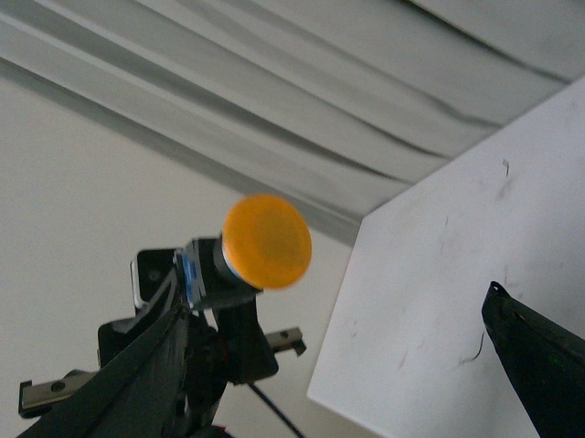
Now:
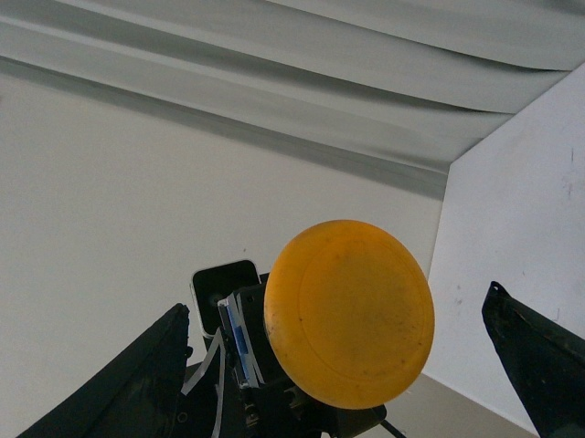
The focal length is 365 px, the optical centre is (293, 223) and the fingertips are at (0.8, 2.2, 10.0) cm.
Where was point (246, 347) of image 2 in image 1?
[195, 274]
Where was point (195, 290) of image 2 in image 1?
[137, 266]
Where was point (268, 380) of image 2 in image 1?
[208, 293]
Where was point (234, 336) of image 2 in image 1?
[185, 272]
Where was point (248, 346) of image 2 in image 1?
[197, 273]
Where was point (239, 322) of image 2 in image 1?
[192, 260]
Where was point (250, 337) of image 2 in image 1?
[201, 266]
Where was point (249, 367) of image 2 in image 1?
[195, 289]
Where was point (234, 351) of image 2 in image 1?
[183, 283]
